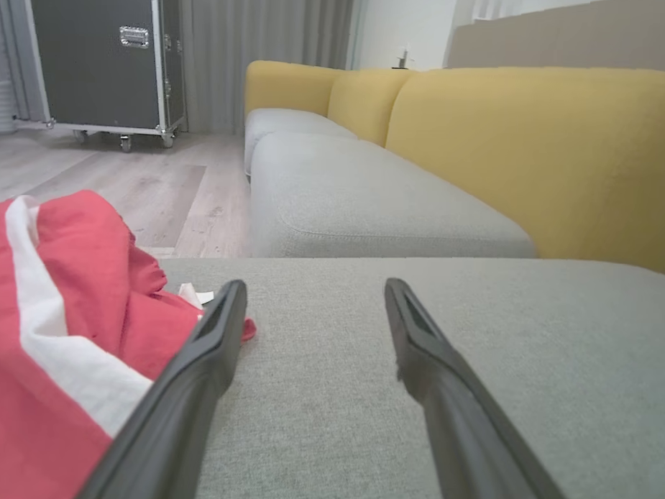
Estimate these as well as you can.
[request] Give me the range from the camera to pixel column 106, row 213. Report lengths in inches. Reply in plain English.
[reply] It's 9.6 inches away.
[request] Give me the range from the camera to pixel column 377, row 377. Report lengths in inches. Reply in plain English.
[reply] Looks like 9.8 inches.
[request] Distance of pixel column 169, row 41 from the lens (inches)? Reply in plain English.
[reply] Looks like 91.7 inches.
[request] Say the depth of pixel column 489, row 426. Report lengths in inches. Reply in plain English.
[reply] Looks like 2.5 inches.
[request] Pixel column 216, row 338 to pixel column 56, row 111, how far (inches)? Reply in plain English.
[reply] Roughly 108.2 inches in a straight line.
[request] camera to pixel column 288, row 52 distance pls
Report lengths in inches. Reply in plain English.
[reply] About 126.2 inches.
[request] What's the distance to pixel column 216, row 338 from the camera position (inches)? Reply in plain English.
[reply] It's 3.1 inches away.
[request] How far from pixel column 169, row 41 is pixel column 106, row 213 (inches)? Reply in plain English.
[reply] Somewhere around 105.0 inches.
